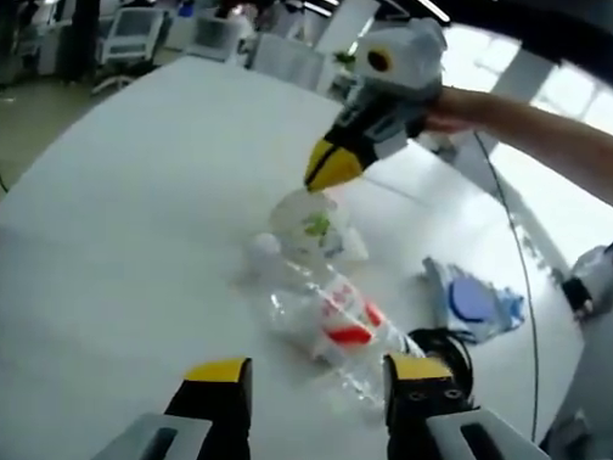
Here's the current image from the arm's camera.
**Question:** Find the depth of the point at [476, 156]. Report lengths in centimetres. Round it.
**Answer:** About 135 cm.

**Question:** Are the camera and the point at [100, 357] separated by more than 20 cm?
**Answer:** No.

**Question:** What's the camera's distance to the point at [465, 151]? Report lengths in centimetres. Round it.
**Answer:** About 131 cm.

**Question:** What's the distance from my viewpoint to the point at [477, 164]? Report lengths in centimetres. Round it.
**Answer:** About 137 cm.

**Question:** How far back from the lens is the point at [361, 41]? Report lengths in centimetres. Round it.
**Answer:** About 19 cm.

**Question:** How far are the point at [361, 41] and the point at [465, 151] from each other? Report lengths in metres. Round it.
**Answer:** About 1.48 m.

